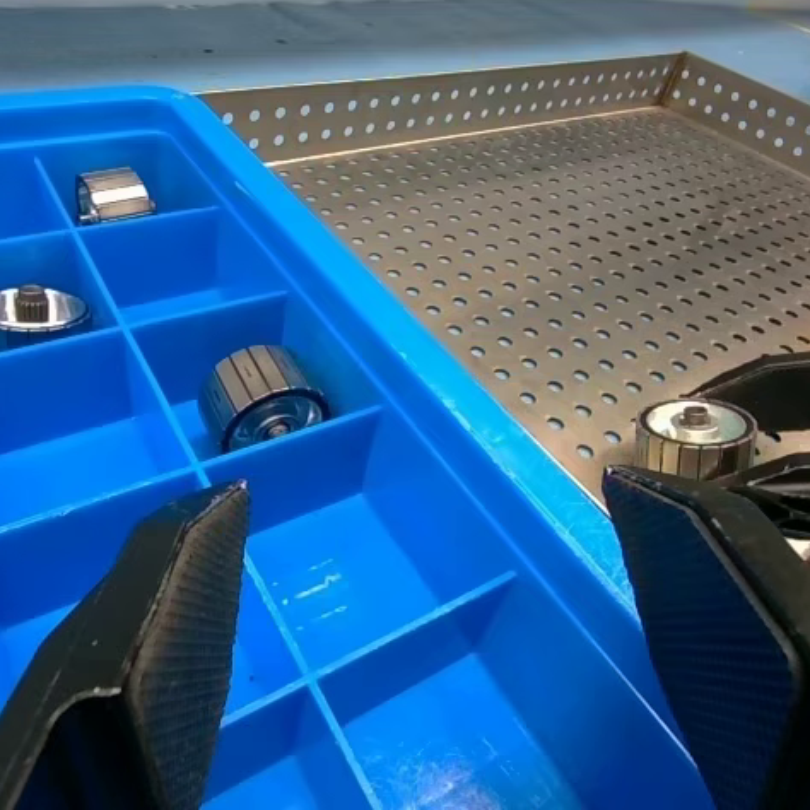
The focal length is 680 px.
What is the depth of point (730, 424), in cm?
22.1
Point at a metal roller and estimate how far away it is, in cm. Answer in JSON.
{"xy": [257, 399], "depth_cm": 18.4}
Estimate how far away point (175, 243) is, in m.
0.24
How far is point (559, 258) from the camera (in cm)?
33.3
